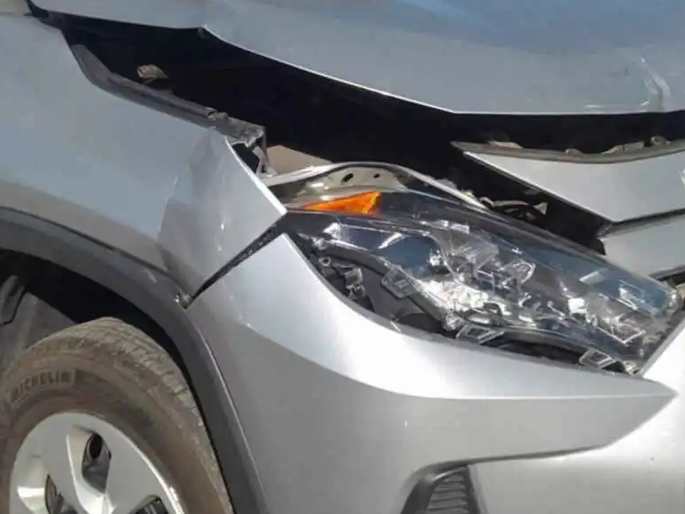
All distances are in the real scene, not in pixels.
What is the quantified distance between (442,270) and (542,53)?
508mm

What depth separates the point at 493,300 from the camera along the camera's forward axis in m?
2.12

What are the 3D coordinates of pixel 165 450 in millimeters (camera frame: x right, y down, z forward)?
(-310, 337, 2287)

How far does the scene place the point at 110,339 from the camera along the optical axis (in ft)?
7.94

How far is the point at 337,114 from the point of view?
105 inches

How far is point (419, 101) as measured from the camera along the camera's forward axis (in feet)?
7.45

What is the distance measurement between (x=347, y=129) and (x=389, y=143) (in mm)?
118

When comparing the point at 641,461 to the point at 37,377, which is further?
the point at 37,377

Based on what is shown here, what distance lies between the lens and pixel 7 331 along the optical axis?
113 inches

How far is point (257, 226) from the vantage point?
212 cm

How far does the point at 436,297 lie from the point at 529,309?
0.50 feet

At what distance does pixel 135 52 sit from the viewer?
8.90 feet

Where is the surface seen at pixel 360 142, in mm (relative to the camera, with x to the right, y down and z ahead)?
(34, -224, 2586)

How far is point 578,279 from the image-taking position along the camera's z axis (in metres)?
2.17

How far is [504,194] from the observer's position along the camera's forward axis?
241cm

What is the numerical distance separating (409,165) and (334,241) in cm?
43

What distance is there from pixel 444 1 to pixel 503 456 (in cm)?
99

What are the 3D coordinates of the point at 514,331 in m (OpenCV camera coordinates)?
(0.27, 0.12, 2.09)

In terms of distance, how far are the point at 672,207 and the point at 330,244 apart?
2.07ft

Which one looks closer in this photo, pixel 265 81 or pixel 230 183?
pixel 230 183

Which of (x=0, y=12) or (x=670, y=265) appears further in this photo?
(x=0, y=12)
